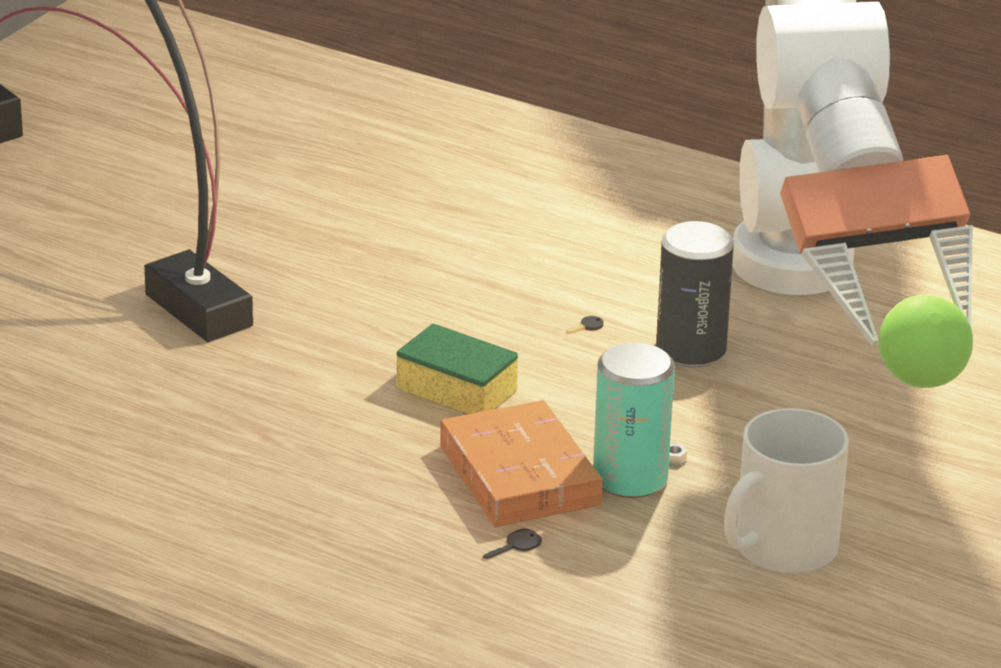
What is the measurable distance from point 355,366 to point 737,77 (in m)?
1.997

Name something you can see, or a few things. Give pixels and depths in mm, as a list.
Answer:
- can (633, 419): 2640 mm
- nut (677, 454): 2727 mm

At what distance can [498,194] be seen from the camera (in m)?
3.147

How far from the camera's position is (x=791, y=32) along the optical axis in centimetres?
264.5

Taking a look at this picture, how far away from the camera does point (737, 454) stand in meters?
2.748

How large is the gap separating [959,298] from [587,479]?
35.3cm

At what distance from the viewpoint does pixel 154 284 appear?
9.638 ft

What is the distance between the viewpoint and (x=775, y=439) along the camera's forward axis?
262.6 centimetres

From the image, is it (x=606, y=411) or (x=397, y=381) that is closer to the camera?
(x=606, y=411)

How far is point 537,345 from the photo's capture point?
9.511 feet

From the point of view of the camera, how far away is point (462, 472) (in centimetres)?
270.1

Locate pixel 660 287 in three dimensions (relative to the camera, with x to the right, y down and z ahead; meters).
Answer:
(0.147, -0.043, 2.852)

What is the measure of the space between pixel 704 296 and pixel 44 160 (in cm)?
76.0

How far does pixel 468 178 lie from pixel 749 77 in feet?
5.399

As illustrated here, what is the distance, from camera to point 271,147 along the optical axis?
10.574ft

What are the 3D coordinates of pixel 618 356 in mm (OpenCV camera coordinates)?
(101, 19, 2653)

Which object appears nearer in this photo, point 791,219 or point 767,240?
point 791,219

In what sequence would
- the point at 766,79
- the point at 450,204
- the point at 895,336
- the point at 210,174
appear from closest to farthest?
the point at 895,336
the point at 766,79
the point at 210,174
the point at 450,204
